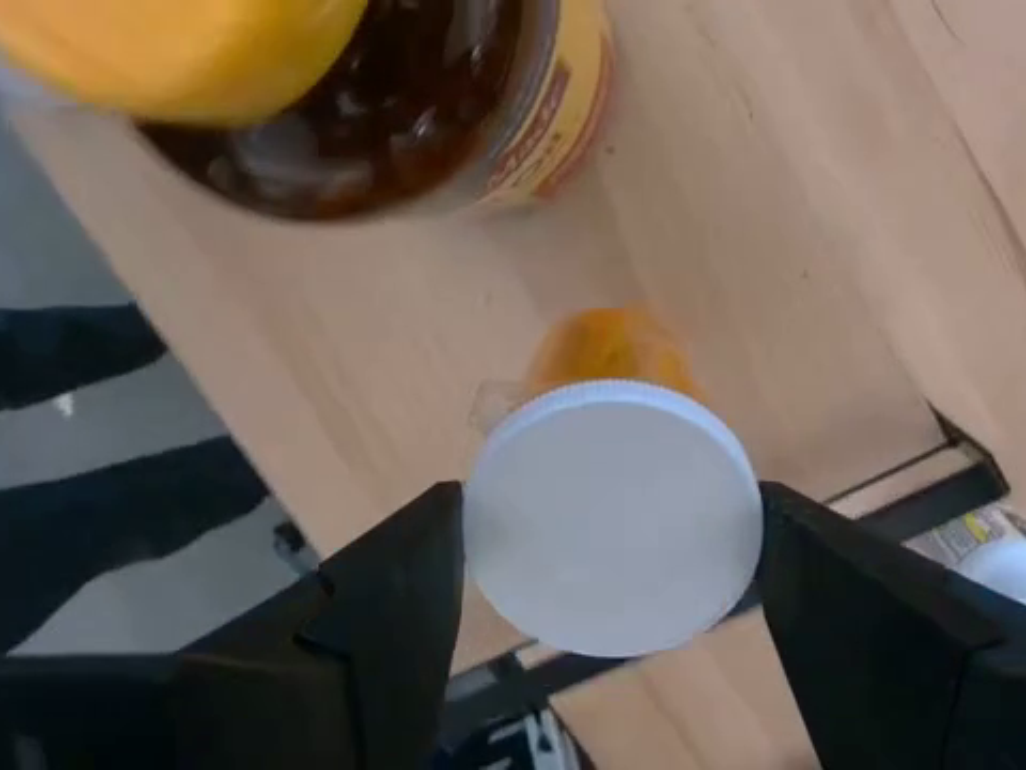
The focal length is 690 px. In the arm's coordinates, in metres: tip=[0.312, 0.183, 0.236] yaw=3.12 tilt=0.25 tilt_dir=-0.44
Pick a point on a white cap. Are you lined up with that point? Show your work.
White cap: pixel (616, 514)
Spot straight below the gripper: (617, 507)
Offset right in the picture ≈ 0.001 m
Offset up in the picture ≈ 0.003 m
Picture right, in the arm's axes = (cos(yaw), sin(yaw)) = (cos(3.12), sin(3.12)) = (-1.000, 0.022)
Picture up, in the arm's axes = (-sin(yaw), cos(yaw)) = (-0.022, -1.000)
Move = offset right × picture right + offset up × picture up = 0.001 × (-1.000, 0.022) + 0.003 × (-0.022, -1.000) = (-0.001, -0.003) m
Goal = tip + move = (0.312, 0.183) + (-0.001, -0.003) = (0.311, 0.180) m
Length of the move = √((-0.001)² + (-0.003)²) = 0.003 m
Lined up (within 0.02 m)? 0.003 < 0.02, so yes
